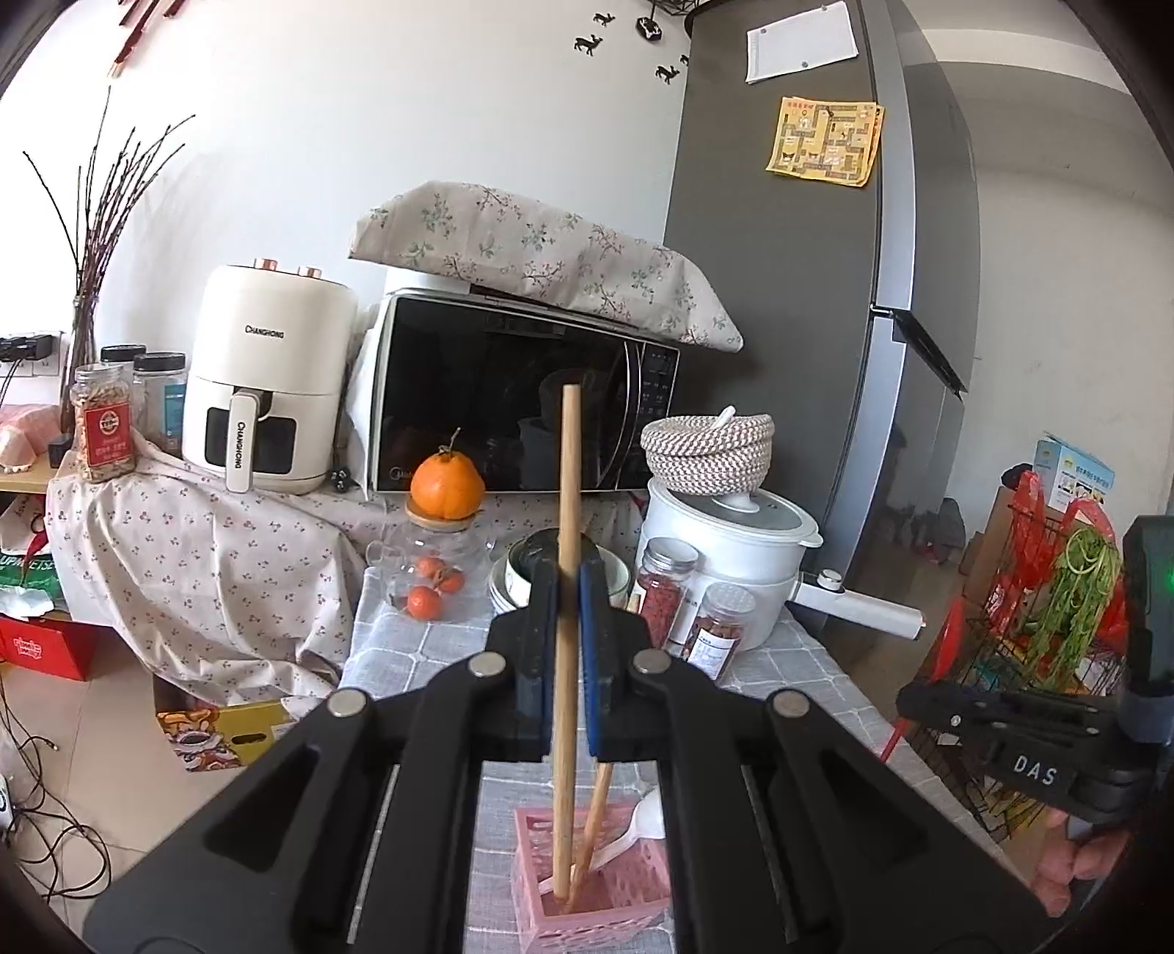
How far off is the squash at <446, 488> from whoever took this picture in metres?
Answer: 0.454m
teleop here, will the squash at <446, 488> fit between the pads at 0.03m open? (yes/no)
Answer: No
What's the distance from my viewpoint to the wooden chopstick at <569, 783> in metres?
Answer: 0.112m
Now find how far the squash at <446, 488> is from the wooden chopstick at <569, 783>. Report lengths in metres.
Answer: 0.371m
